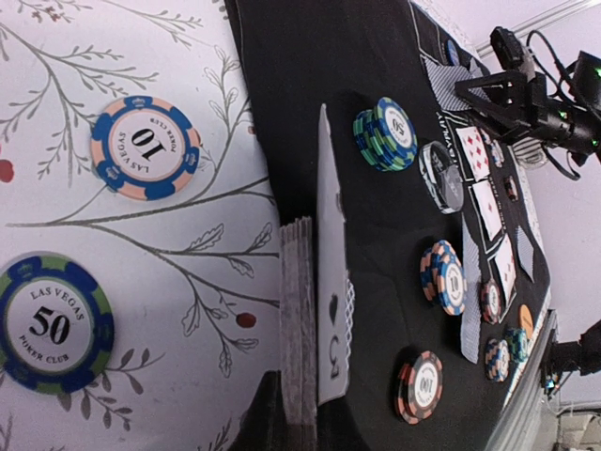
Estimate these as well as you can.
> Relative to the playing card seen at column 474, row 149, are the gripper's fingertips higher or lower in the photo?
Lower
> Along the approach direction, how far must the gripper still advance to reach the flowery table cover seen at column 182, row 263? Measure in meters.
0.023 m
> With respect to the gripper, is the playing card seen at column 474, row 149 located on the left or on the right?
Right
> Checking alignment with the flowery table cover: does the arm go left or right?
Left
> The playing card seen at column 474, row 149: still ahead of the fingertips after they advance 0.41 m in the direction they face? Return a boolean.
False
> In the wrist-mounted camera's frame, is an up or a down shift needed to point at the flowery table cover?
Up
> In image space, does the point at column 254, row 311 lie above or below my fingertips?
Above
